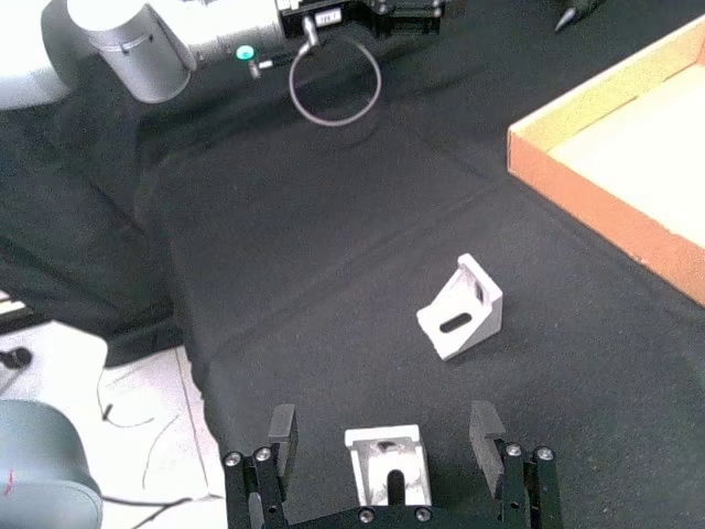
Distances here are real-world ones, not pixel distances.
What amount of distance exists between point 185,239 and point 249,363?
5.96 inches

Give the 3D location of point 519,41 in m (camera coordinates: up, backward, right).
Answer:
(0.236, -0.453, 0.176)

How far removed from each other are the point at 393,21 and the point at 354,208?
0.494 ft

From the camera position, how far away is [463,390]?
0.248 m

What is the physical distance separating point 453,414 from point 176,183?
0.352 m

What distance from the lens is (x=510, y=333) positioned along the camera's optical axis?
26.2cm

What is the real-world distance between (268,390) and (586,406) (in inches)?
7.29

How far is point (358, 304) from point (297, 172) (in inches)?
6.41

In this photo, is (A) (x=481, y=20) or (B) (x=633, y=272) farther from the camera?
(A) (x=481, y=20)

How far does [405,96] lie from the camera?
438 millimetres

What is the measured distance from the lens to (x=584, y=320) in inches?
10.04

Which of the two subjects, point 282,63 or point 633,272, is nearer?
point 633,272

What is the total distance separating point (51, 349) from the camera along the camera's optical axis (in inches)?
53.84

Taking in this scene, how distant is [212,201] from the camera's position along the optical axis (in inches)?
16.14

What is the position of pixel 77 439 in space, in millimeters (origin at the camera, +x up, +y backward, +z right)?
(-136, -335, -213)

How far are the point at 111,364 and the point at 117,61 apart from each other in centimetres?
114.8

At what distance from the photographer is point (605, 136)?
1.115 feet

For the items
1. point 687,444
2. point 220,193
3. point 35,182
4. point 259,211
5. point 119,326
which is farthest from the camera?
point 119,326

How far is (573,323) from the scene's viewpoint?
0.256 m

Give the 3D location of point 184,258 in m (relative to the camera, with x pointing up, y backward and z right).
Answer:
(0.006, -0.373, -0.144)

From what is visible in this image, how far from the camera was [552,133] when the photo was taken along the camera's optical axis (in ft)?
1.093

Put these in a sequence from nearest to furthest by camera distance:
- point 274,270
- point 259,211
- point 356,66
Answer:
point 274,270 < point 259,211 < point 356,66

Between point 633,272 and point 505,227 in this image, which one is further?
point 505,227
